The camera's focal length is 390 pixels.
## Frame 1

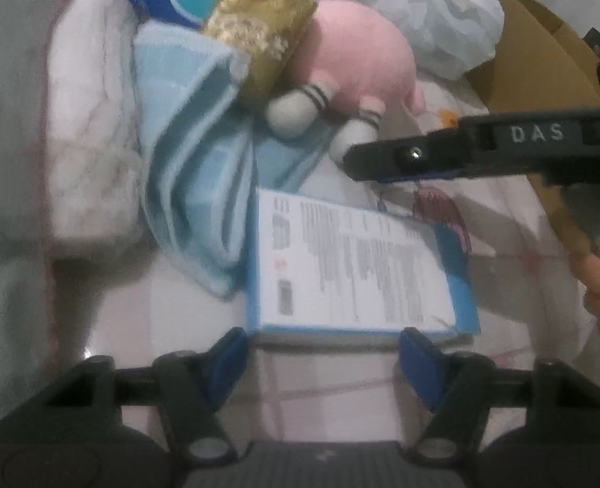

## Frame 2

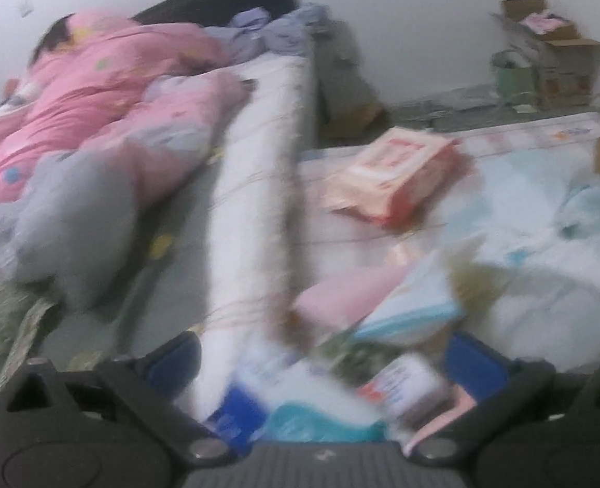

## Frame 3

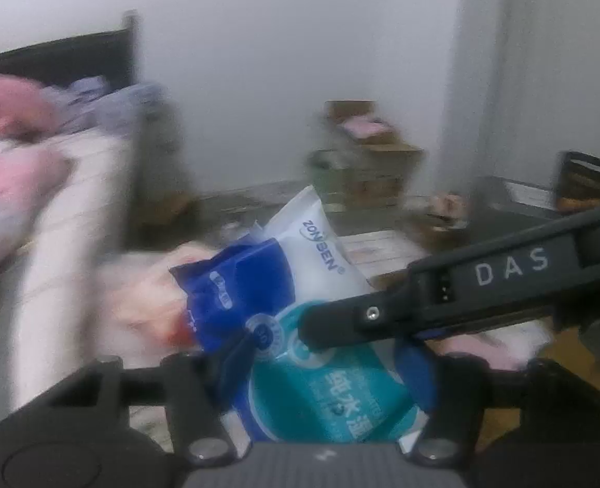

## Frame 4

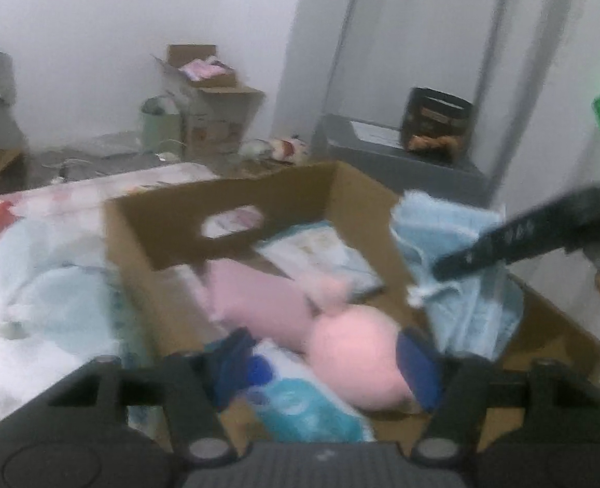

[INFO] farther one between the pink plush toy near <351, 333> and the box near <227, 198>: The box
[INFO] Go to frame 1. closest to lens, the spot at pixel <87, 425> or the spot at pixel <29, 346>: The spot at pixel <87, 425>
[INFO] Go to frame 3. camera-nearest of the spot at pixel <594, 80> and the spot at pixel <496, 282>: The spot at pixel <496, 282>
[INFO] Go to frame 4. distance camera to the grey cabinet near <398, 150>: 1144 millimetres
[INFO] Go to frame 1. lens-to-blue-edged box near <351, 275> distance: 176 millimetres
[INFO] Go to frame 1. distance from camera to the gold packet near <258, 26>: 197 millimetres
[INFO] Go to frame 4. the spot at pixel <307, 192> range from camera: 465 millimetres
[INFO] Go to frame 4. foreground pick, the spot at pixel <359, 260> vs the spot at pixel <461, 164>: The spot at pixel <359, 260>
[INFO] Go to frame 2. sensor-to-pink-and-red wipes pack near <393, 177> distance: 459 millimetres
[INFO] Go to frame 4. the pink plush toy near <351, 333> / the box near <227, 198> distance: 194 millimetres
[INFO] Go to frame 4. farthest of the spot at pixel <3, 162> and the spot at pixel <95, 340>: The spot at pixel <3, 162>
